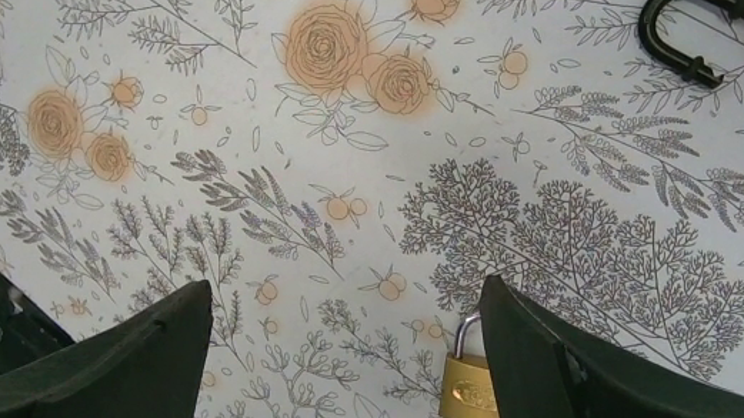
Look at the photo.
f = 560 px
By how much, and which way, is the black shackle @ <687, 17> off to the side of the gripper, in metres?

right 0.134

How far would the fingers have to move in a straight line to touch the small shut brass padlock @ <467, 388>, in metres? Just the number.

0.141

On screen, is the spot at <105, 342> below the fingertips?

yes

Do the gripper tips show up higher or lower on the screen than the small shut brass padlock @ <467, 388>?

higher

